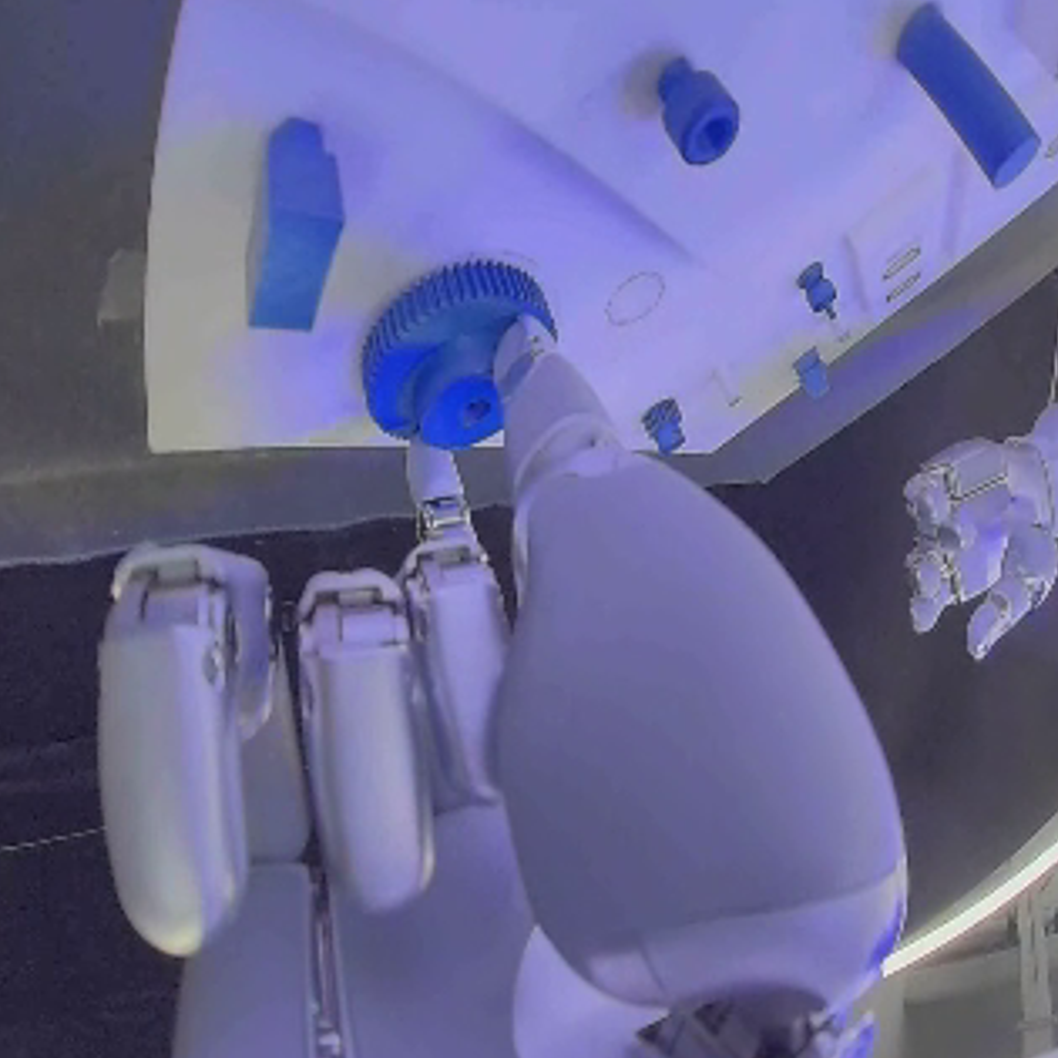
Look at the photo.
real length of the blue block (metres)	0.032
shallower of the blue gear and the task board	task board
